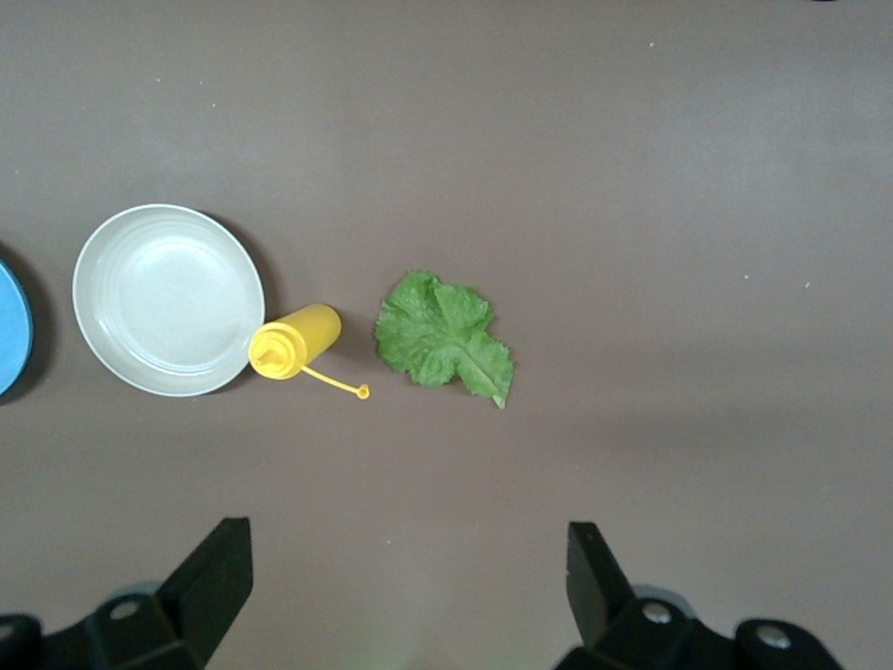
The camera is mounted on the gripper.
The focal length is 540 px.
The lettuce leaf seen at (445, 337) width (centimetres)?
14.4cm
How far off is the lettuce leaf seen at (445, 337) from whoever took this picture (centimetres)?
56.3cm
